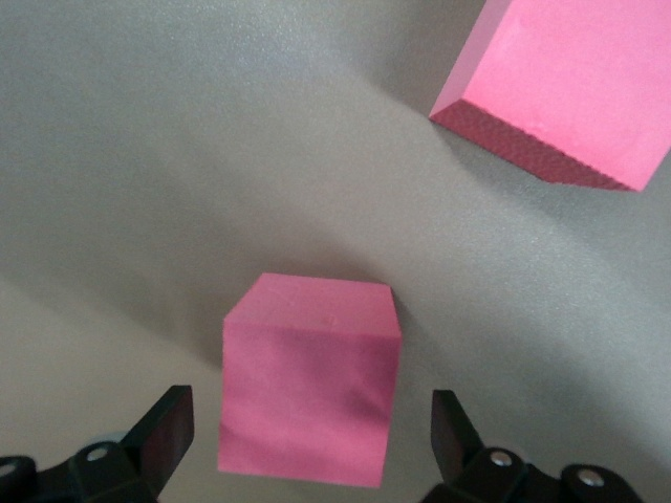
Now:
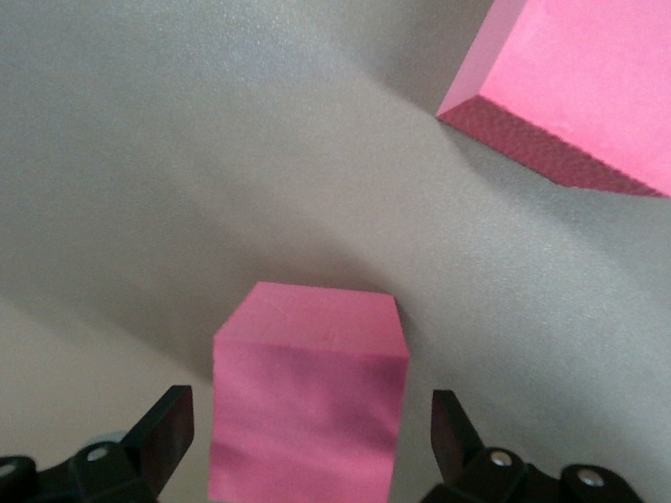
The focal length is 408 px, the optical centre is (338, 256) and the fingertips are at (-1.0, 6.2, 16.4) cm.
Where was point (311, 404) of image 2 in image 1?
[312, 381]
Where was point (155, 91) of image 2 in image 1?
[167, 95]
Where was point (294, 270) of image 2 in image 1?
[296, 262]
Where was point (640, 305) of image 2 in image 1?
[622, 294]
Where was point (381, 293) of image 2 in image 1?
[377, 284]
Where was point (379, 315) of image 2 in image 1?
[375, 303]
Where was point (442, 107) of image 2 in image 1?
[434, 109]
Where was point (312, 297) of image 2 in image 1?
[313, 286]
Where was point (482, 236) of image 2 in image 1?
[473, 229]
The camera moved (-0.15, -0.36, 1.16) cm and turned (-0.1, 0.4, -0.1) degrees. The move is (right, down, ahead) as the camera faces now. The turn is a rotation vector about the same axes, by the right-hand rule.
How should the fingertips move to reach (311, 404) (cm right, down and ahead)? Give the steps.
In image 1: (312, 381)
Lens distortion: small
Corrected for the turn = (312, 381) rotated by (0.1, -0.4, 0.1) degrees = (309, 380)
Parallax in y = 380 - 404 = -24 px
Pixels from centre = 380 - 256 = 124 px
Depth = (focal length · move down - pixels from centre · move ahead) / parallax = (408 · (-0.36) - 124 · 1.16) / (-24) = (-146.88 - 143.84) / (-24) = -290.72 / (-24) = 12.1 cm
Right of the camera = (x - centre x) · depth / focal length = (311 - 338) · 12.1 / 408 = -0.8 cm
Down from the camera = (y - centre y) · depth / focal length = (404 - 256) · 12.1 / 408 = 4.4 cm
From the fingertips = (right, down, depth) - fingertips = (-0.8, 4.4, 12.1) - (-1.0, 6.2, 16.4) = (0.2, -1.8, -4.3) cm
Between the fingers? no
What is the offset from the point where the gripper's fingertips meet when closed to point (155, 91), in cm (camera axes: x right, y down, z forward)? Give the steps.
In image 1: (167, 95)
Lens distortion: small
Corrected for the turn = (167, 95) rotated by (0.1, -0.4, 0.1) degrees = (164, 93)
Parallax in x = 164 - 155 = 9 px, too small to triangulate
Depth ≈ 16.1 cm
Right of the camera = (x - centre x) · depth / focal length = (155 - 338) · 16.1 / 408 = -7.2 cm
Down from the camera = (y - centre y) · depth / focal length = (91 - 256) · 16.1 / 408 = -6.5 cm
From the fingertips = (right, down, depth) - fingertips = (-7.2, -6.5, 16.1) - (-1.0, 6.2, 16.4) = (-6.2, -12.7, -0.3) cm
Between the fingers? no
